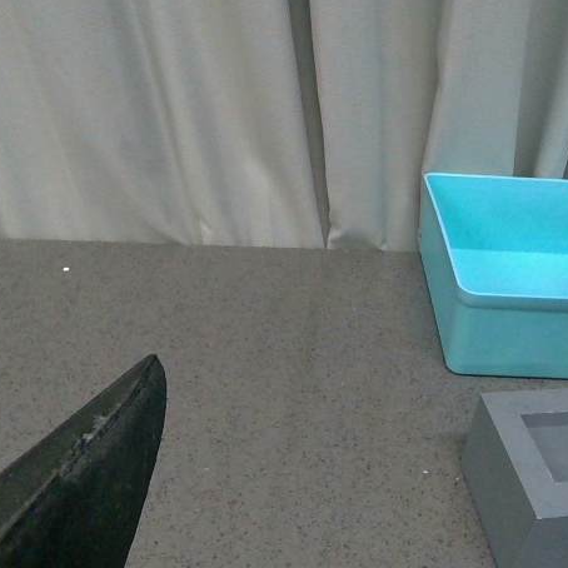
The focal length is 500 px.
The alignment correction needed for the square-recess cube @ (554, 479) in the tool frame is 13.7 centimeters to the right and 19.9 centimeters down.
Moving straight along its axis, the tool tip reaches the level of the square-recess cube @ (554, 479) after 12.5 centimeters.
